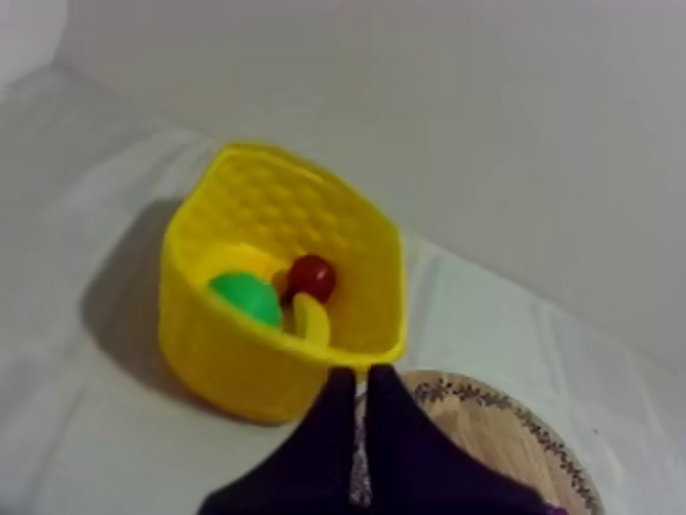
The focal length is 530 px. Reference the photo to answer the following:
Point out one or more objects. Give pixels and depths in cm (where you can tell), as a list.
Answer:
- green fruit (247,295)
- banana (311,321): 45.8 cm
- small red fruit (311,277): 49.9 cm
- table (11,343): 32.6 cm
- yellow basket (233,365): 33.8 cm
- wooden board (507,423): 49.8 cm

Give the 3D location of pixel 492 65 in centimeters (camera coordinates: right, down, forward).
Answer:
(17.7, -23.0, 58.5)

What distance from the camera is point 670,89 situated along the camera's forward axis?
571 mm

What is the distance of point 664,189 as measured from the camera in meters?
0.646

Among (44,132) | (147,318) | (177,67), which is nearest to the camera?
(147,318)

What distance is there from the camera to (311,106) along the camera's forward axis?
2.069ft

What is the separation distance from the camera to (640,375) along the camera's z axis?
0.724m

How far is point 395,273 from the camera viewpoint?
45.0 centimetres

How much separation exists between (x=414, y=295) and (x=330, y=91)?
0.863 feet

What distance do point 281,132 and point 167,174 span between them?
0.162 metres

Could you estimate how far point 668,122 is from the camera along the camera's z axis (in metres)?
0.595

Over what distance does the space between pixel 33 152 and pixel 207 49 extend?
0.244 m

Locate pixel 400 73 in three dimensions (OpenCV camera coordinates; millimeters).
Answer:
(68, -219, 602)

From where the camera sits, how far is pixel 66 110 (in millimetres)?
553

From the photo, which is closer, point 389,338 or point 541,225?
point 389,338

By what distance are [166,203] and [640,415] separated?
0.665m

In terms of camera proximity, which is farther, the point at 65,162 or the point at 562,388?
the point at 562,388

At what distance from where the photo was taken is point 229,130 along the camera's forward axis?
65.4cm
